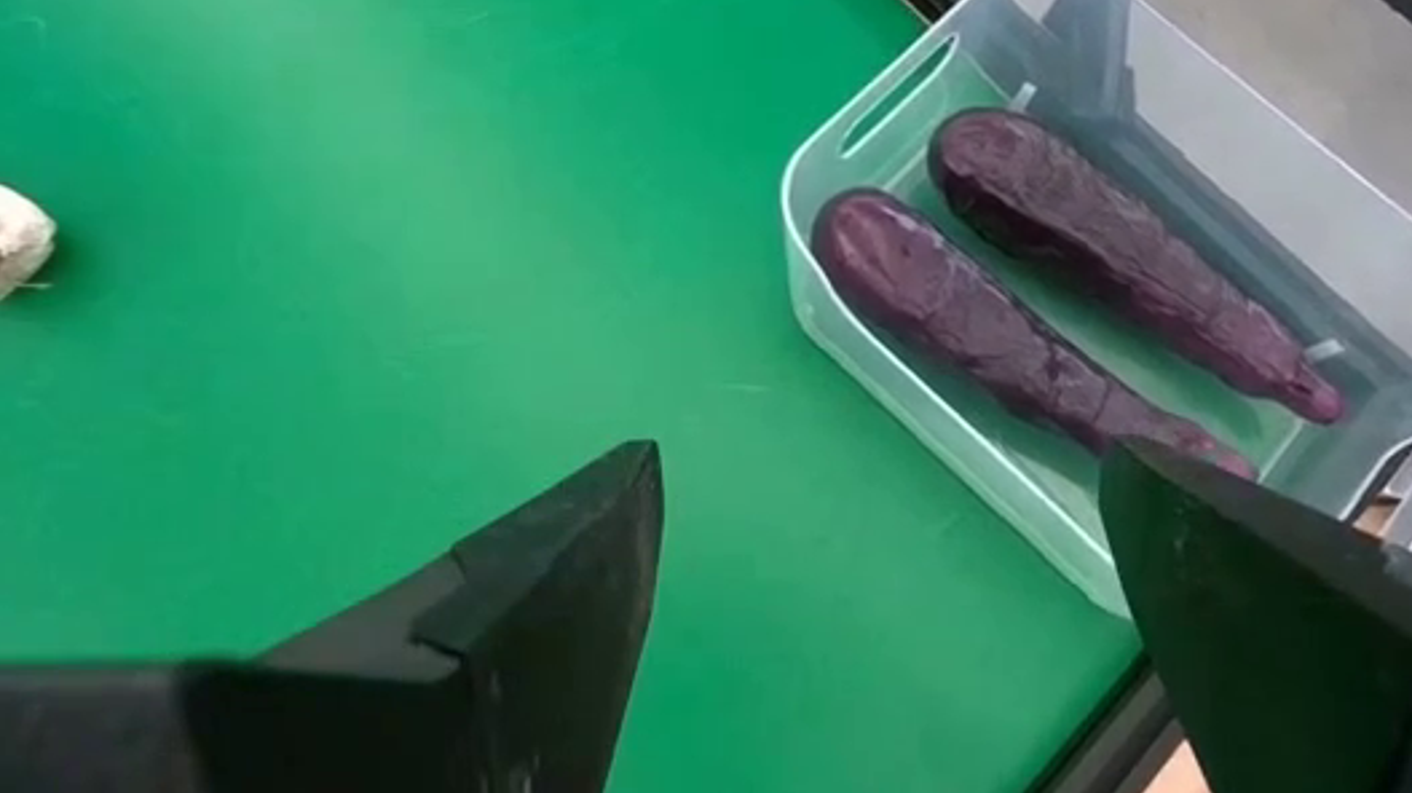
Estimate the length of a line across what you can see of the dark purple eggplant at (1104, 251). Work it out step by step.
True span ≈ 16.3 cm
Edges: (944, 126), (1319, 421)
Span in the image = sqrt((1319 - 944)^2 + (421 - 126)^2) = 477 px
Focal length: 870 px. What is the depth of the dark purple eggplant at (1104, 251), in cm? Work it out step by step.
Depth = focal length * true span / span in the image = 870 * 16.3 / 477 = 29.7 cm
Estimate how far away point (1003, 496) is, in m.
0.289
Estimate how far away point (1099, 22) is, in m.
0.288
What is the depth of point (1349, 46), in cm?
137.3
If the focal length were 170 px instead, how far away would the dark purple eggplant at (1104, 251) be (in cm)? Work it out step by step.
Depth = focal length * true span / span in the image = 170 * 16.3 / 477 = 5.8 cm
